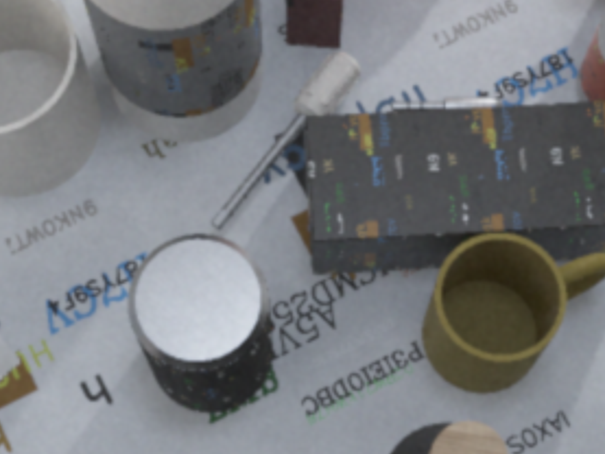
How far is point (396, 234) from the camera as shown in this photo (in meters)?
0.80

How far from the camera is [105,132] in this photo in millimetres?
882

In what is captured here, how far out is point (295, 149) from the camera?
87.9 centimetres

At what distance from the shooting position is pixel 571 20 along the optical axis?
90.2 centimetres

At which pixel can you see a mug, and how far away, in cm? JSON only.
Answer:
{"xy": [501, 308], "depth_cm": 84.9}

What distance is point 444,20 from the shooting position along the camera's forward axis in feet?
2.96

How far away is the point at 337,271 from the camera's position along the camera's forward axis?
0.85m
